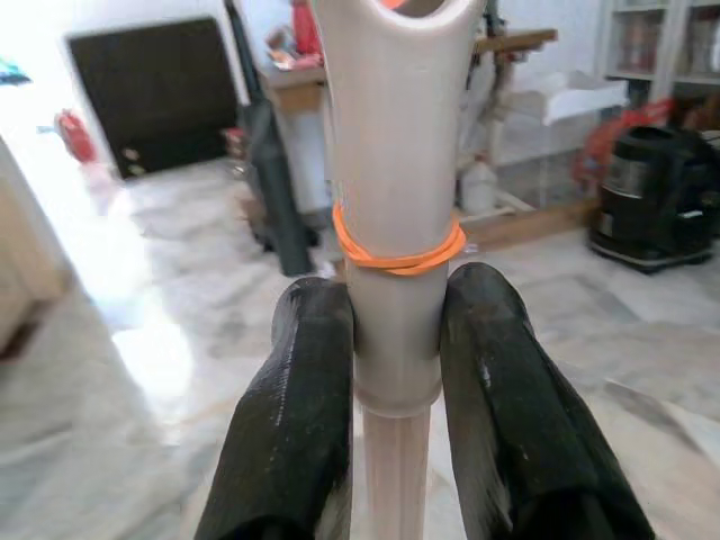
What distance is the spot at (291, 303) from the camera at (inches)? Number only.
3.4
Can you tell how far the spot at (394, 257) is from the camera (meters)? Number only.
0.079
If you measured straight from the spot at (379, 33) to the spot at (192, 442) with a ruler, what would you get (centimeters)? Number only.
115.1
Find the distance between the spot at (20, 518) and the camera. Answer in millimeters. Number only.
937
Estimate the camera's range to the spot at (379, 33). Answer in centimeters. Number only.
6.2
